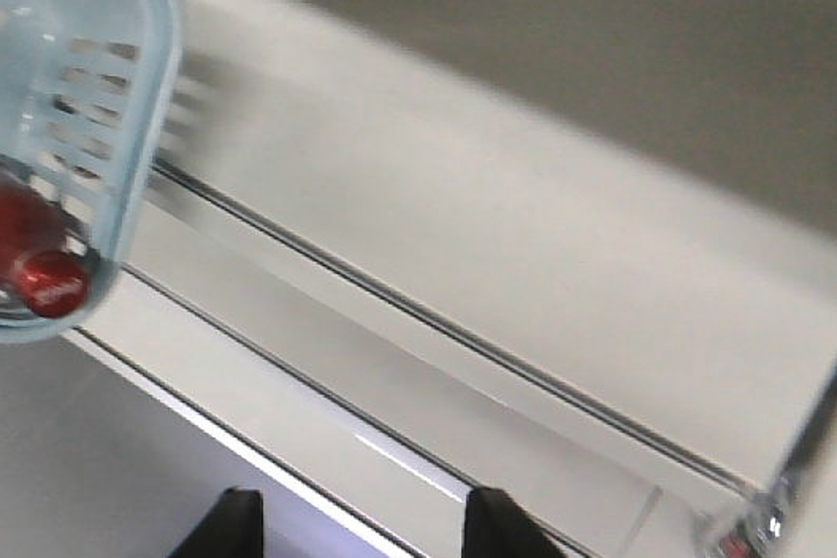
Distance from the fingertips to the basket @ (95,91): 37cm.
